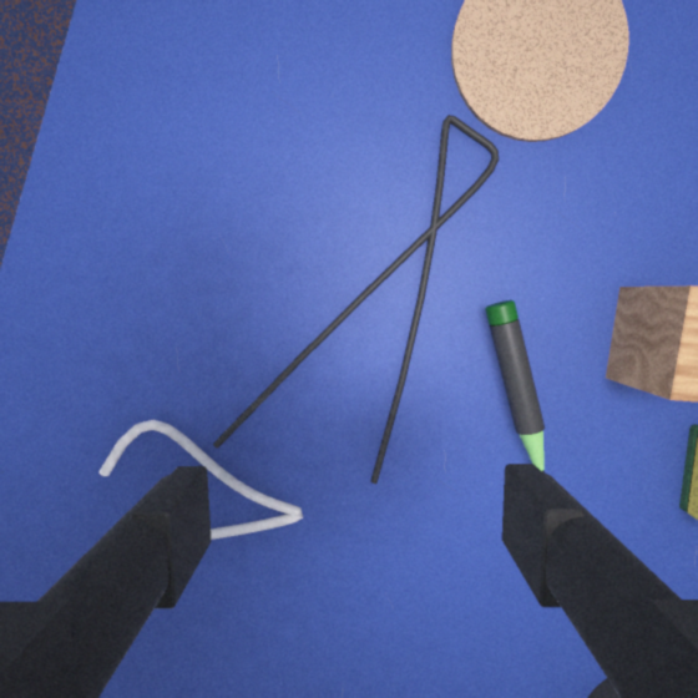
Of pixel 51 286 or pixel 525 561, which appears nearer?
pixel 525 561

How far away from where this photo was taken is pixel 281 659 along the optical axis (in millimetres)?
292

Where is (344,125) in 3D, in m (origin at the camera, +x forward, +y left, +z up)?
(0.247, 0.002, 0.127)

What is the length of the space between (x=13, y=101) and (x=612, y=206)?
1407 mm

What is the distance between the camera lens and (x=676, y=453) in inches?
10.77

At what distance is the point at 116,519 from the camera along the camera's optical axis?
0.914 ft

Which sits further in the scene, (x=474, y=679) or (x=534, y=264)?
(x=474, y=679)

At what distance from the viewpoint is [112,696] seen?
29.6 centimetres

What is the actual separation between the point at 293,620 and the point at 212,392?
6.35 inches

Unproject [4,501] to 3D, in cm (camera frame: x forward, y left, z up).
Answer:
(27.7, 21.9, -9.7)

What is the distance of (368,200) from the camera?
0.253 meters

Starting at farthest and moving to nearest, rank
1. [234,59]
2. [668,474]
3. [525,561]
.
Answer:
[668,474] → [234,59] → [525,561]

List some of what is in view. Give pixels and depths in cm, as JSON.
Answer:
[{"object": "coaster", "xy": [539, 62], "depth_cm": 24.0}, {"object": "marker", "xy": [517, 378], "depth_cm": 25.0}, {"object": "cube", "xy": [656, 340], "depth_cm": 22.5}]

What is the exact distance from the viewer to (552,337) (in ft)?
0.865

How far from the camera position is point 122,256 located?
0.257 meters

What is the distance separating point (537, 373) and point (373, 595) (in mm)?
178

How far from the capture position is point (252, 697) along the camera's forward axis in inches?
11.65

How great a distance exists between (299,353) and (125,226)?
12.6 centimetres
